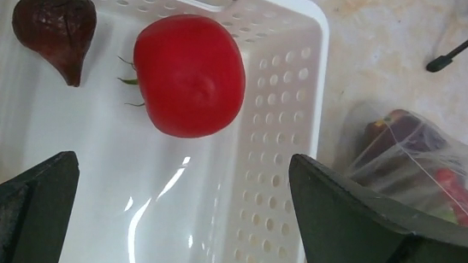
<question>To give the maroon fruit @ x=56, y=31 more sideways clearance from the red tomato @ x=188, y=73, which way should the maroon fruit @ x=56, y=31 be slid in the image, right or left?</question>
<answer>left</answer>
<question>If this image were shown on a transparent display and viewed from its front, is the red tomato @ x=188, y=73 to the left or right of the maroon fruit @ x=56, y=31?</question>
<answer>right</answer>
